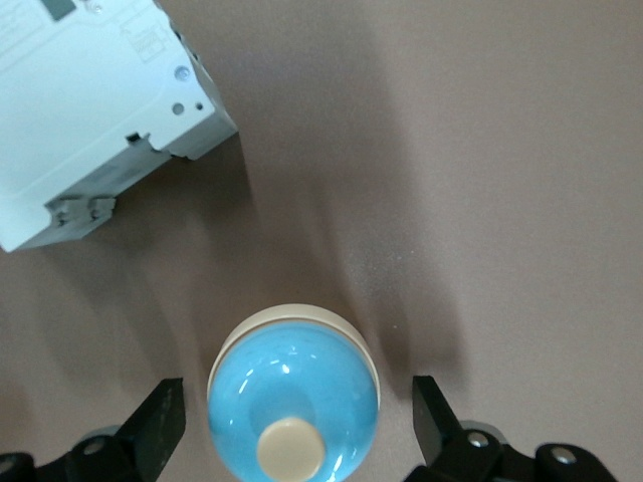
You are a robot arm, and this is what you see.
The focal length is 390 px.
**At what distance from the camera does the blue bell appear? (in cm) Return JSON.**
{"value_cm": 11.8}

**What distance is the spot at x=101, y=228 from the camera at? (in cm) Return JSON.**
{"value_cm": 14.3}

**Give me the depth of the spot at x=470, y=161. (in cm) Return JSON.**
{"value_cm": 14.5}

